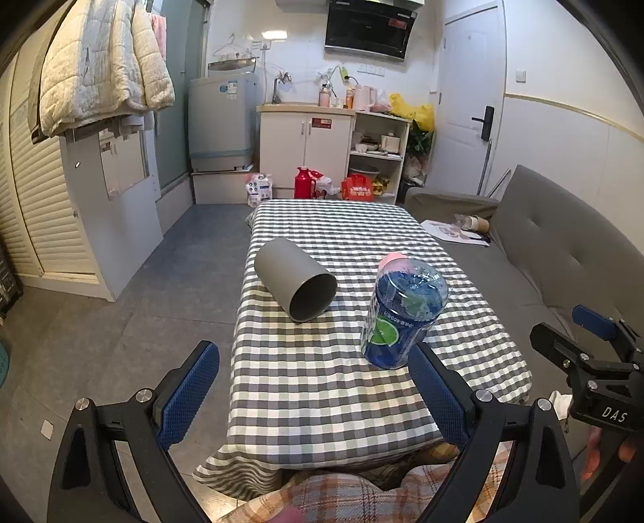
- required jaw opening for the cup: 2.6 inches
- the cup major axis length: 4.6 inches
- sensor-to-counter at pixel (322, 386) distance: 9.4 inches
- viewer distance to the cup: 10.7 inches
